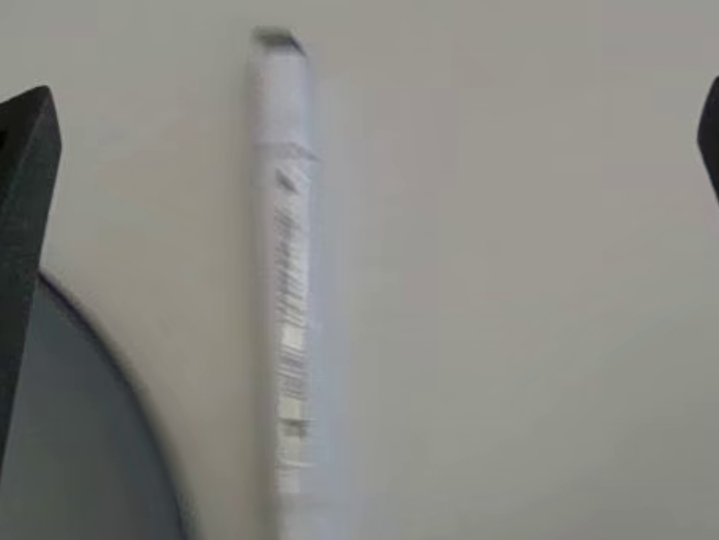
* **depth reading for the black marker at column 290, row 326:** 10.4 inches
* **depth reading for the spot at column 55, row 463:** 9.4 inches
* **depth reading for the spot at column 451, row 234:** 11.0 inches
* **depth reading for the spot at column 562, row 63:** 11.7 inches
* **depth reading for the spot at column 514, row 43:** 11.8 inches
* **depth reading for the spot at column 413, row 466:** 10.1 inches
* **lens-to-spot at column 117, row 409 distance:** 9.4 inches
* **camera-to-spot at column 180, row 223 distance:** 10.8 inches
